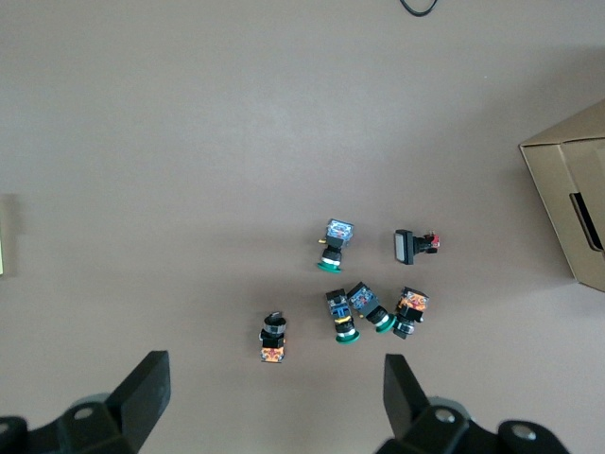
Q1. distance from camera to the cardboard box at pixel x=572, y=202?
a) 499 millimeters
b) 823 millimeters
A1. a

Q2. At what distance from the camera does the green-capped push buttons at pixel x=364, y=303 appear?
a) 560 millimeters
b) 144 millimeters
c) 226 millimeters
d) 356 millimeters
A2. a

Q3. Give the depth of point x=112, y=322 relative to the camera.
a) 868 millimeters
b) 590 millimeters
A3. b

Q4. What is the distance between the camera and point x=359, y=117?
a) 330 millimeters
b) 549 millimeters
c) 198 millimeters
d) 912 millimeters
A4. b

Q5. Say the depth of point x=107, y=235.
a) 322 millimeters
b) 570 millimeters
c) 182 millimeters
A5. b

Q6. Please report the distance between the lens and point x=62, y=406.
a) 2663 millimeters
b) 608 millimeters
c) 1272 millimeters
d) 5575 millimeters
A6. b

Q7. Tell me how far into the scene point x=295, y=352 sits, measured from the camera.
a) 600 millimeters
b) 349 millimeters
A7. a

